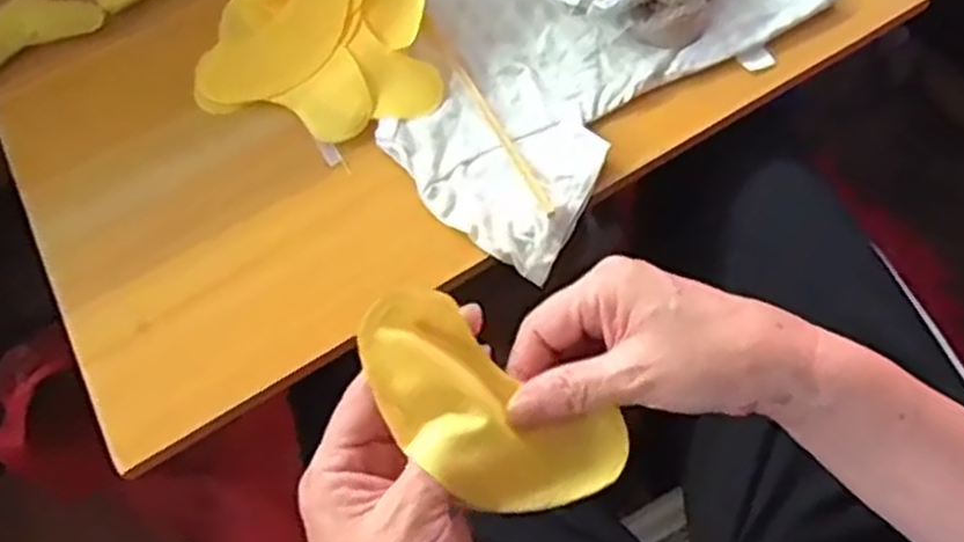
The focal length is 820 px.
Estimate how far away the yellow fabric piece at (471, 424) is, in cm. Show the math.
Opposite edges: (364, 318), (614, 483)
Actual size: about 12.3 cm
Apparent size = sqrt((614 - 364)^2 + (483 - 318)^2) = 300 px
Depth = focal length * actual size / apparent size = 820 * 12.3 / 300 = 33.6 cm
